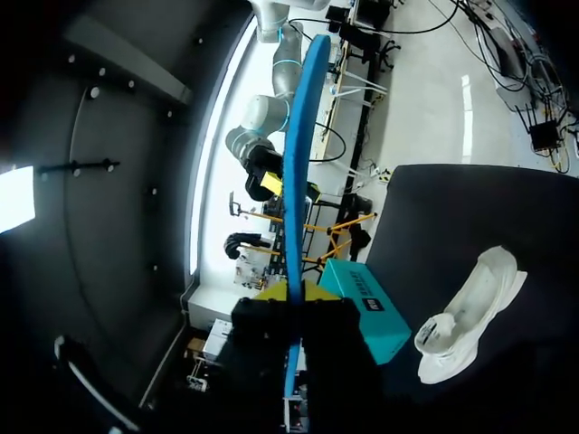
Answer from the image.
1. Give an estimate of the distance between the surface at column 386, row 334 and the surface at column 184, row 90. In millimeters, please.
3419 mm
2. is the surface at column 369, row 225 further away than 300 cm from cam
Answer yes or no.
No
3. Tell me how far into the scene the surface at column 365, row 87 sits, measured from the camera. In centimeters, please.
252.8 cm
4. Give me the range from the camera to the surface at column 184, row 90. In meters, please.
2.143 m
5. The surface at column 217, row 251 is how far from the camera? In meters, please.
3.336 m
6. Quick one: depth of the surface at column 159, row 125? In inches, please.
88.1 in
